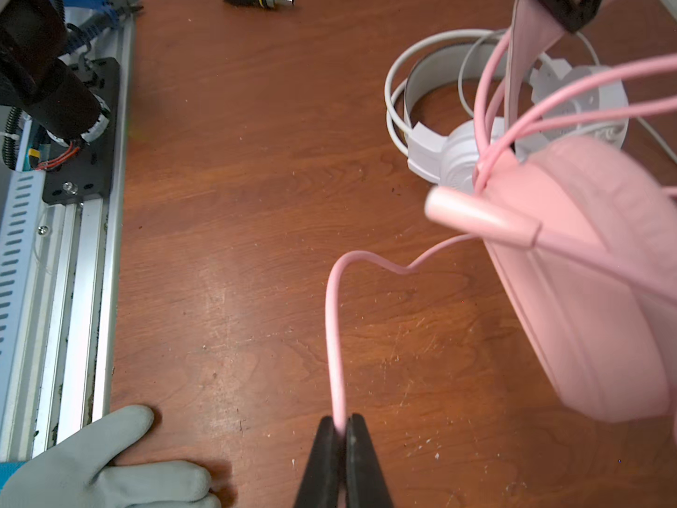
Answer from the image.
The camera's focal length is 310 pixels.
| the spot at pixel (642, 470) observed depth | 24 cm |
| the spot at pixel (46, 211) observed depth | 35 cm |
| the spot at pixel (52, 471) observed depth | 25 cm |
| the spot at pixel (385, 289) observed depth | 30 cm |
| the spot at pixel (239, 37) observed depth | 44 cm |
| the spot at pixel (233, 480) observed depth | 26 cm |
